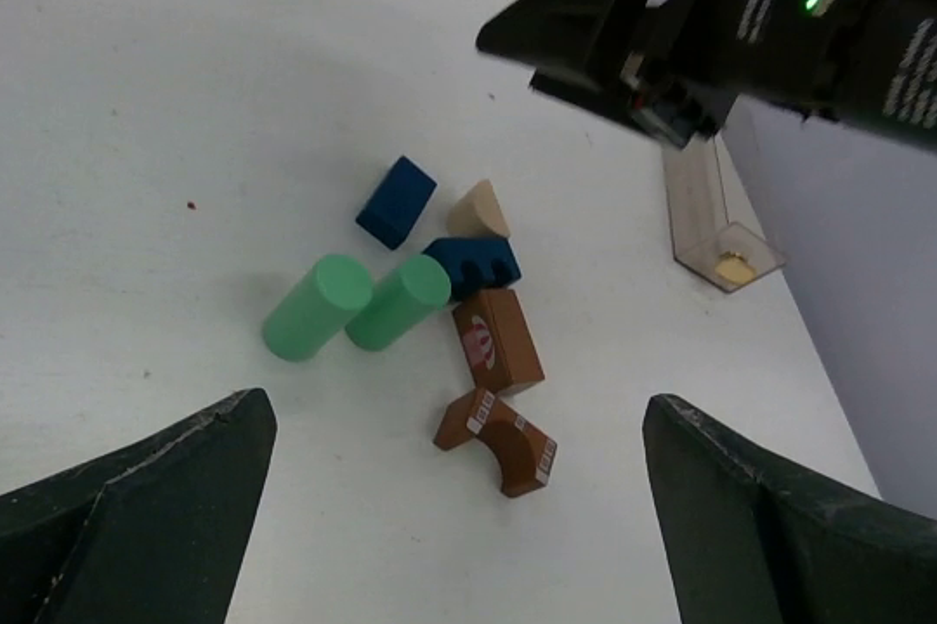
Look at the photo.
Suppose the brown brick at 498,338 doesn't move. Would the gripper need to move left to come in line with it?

no

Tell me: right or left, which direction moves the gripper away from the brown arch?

left

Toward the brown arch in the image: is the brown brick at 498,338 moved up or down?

down

